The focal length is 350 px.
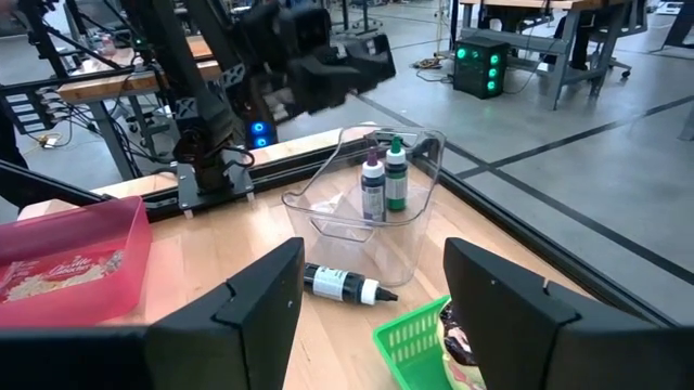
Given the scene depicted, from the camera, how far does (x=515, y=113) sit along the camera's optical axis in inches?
118.48

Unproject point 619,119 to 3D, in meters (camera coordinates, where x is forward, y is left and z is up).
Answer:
(2.758, -2.171, 0.573)

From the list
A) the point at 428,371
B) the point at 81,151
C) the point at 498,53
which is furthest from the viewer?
the point at 498,53

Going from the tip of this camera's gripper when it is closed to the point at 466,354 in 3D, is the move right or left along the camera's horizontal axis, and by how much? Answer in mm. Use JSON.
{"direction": "right", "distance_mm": 83}

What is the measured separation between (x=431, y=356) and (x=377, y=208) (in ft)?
0.707

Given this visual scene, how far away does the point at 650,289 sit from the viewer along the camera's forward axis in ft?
4.602

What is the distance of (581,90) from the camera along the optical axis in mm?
3330

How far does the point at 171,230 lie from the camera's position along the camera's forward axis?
0.564 meters

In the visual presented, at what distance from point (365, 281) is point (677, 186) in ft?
7.986

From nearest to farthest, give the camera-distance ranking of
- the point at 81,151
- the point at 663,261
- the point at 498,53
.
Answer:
the point at 663,261 < the point at 81,151 < the point at 498,53

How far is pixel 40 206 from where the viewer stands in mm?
641

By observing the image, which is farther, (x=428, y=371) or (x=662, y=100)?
(x=662, y=100)

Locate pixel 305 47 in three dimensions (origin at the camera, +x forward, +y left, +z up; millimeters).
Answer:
(411, 47, 170)

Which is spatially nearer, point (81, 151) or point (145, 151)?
point (145, 151)

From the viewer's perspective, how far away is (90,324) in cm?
41.3

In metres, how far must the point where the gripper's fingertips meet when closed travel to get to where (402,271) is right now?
0.325

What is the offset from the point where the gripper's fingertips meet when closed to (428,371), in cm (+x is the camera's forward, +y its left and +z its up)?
(22.6, -6.9, -15.3)

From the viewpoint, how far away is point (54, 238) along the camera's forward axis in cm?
52.2

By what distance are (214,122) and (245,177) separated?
13.0cm

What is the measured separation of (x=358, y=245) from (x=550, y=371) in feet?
1.127

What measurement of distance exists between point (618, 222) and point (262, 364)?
7.181 ft

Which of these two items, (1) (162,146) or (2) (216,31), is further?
(1) (162,146)

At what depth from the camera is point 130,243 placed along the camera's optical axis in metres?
0.453

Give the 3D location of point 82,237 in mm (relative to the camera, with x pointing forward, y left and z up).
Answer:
(534, 402, -70)

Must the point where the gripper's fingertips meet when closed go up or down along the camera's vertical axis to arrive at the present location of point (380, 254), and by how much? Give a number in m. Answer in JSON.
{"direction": "down", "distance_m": 0.052}

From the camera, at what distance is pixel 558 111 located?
2987 millimetres

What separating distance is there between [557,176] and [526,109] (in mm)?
1119
